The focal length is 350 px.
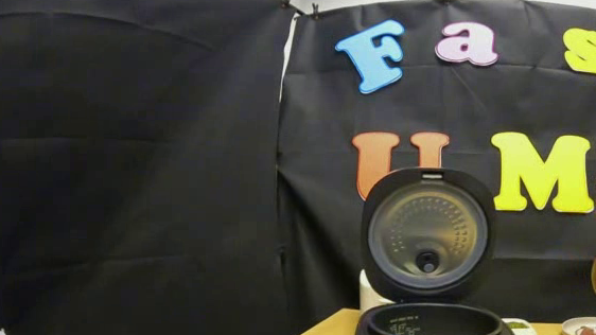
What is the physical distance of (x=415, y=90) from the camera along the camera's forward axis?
42.04 inches

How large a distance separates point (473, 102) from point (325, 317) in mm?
938

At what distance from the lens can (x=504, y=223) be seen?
829mm

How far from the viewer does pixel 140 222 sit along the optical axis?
2.699ft

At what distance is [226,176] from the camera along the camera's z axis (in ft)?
3.396

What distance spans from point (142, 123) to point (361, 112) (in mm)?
685

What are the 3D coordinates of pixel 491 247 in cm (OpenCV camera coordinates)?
(29.9, 13.5, 44.9)

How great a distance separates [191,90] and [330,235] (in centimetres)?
67.7

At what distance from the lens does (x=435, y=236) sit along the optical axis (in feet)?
1.611

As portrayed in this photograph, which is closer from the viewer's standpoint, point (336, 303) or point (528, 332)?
point (528, 332)

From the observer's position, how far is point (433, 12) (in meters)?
1.141

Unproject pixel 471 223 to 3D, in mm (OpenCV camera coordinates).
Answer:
(264, 91, 462)

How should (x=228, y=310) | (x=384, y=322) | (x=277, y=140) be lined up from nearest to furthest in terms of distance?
(x=384, y=322) < (x=228, y=310) < (x=277, y=140)

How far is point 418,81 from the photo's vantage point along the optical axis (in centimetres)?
107.3

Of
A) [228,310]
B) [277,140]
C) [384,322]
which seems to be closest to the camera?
[384,322]

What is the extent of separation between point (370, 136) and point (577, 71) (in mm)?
780

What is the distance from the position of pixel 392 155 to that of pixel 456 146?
20.0cm

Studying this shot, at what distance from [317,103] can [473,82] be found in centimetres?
53.4

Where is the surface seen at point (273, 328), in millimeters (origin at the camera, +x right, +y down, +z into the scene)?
(-111, 582, 1004)

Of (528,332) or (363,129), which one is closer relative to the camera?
(528,332)

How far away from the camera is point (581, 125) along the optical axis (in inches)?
31.42

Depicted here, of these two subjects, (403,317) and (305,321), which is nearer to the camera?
(403,317)

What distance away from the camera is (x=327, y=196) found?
1070 mm
